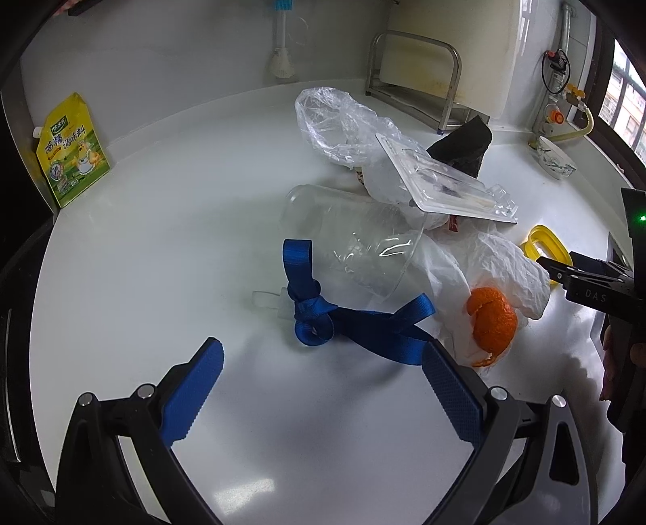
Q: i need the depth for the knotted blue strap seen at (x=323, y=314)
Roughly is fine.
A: 0.14 meters
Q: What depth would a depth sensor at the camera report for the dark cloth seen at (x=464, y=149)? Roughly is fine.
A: 0.19 meters
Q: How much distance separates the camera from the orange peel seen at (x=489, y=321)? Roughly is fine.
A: 0.13 meters
